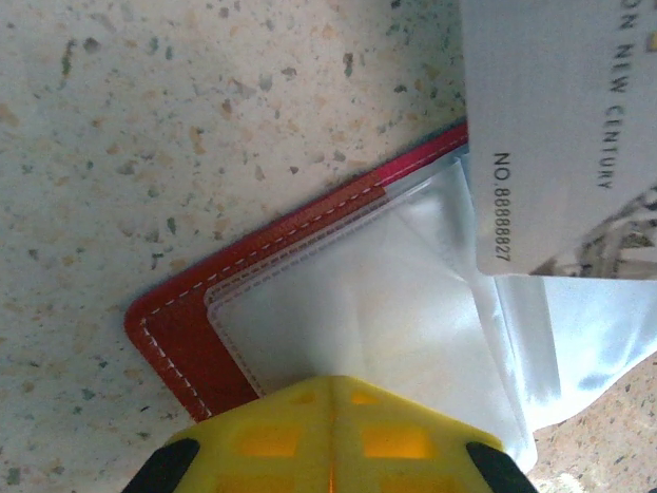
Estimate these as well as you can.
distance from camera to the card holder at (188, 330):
8.2 cm
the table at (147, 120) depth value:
7.0 cm
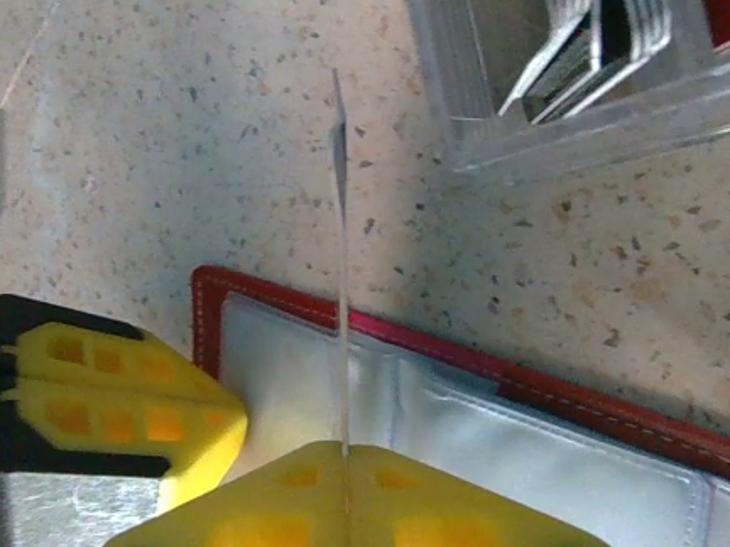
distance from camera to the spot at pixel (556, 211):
12.6 cm
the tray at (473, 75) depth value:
13.1 cm
